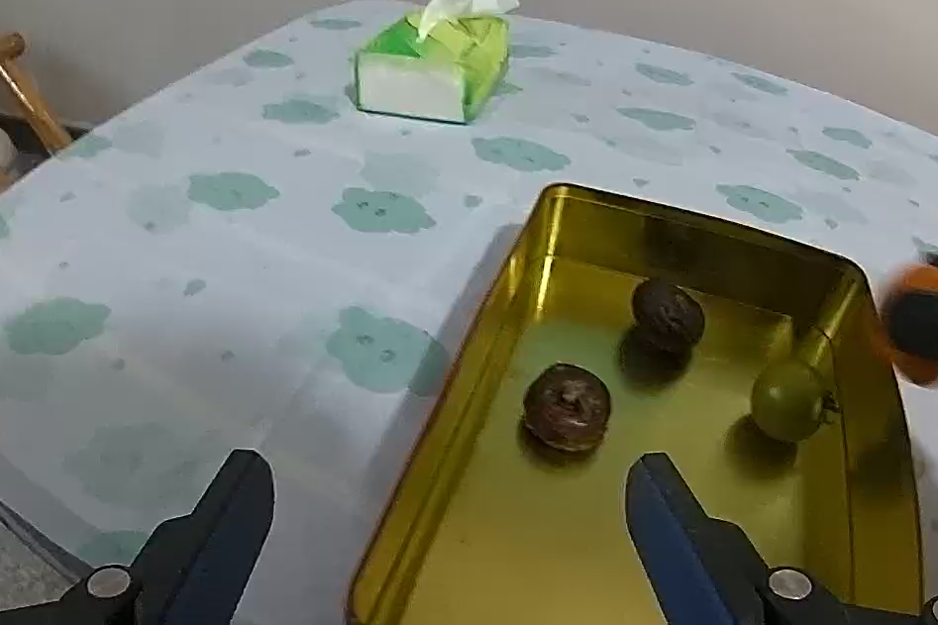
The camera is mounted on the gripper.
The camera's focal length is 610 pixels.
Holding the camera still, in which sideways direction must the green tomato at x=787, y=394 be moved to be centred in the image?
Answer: left
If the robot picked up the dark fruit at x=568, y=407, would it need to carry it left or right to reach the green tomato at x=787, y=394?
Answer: right
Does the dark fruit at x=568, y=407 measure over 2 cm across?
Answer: yes
